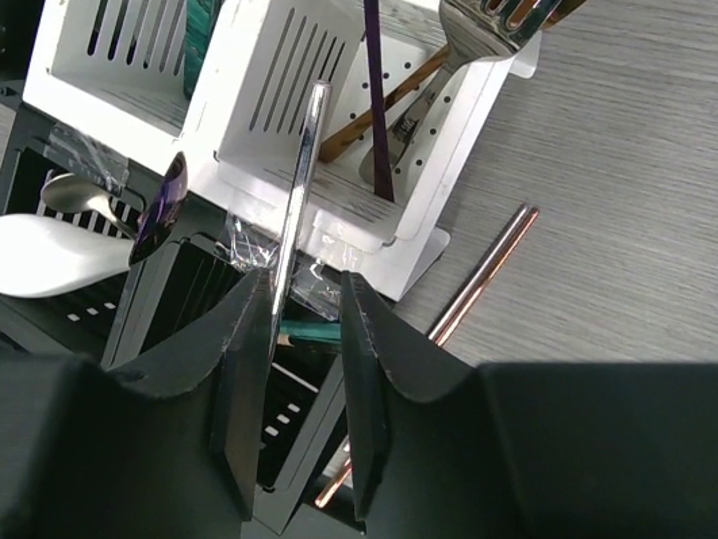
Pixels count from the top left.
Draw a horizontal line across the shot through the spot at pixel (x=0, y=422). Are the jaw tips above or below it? above
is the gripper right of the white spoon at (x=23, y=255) yes
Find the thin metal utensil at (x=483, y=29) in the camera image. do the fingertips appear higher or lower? lower
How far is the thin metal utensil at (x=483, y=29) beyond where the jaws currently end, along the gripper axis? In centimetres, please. 5.5 centimetres
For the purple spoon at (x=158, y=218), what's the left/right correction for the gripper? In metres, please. left: 0.045 metres
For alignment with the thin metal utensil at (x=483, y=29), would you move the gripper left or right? right
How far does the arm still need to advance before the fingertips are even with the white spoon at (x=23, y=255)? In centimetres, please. 6.2 centimetres
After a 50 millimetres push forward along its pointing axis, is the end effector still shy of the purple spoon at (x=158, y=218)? no
